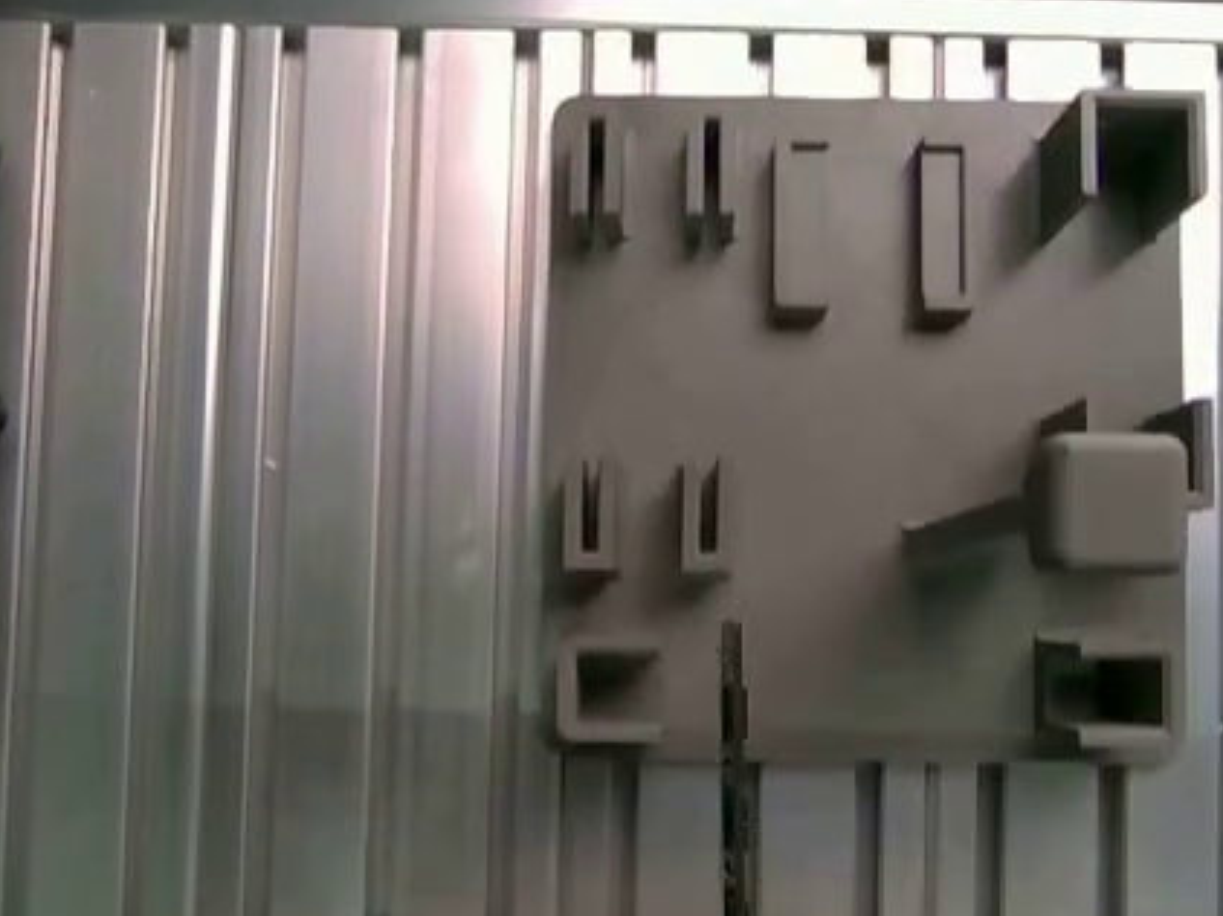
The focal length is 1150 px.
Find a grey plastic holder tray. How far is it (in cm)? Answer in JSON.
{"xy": [873, 415], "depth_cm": 37.1}
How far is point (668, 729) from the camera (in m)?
0.367
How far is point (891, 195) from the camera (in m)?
0.374
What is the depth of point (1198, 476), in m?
0.333
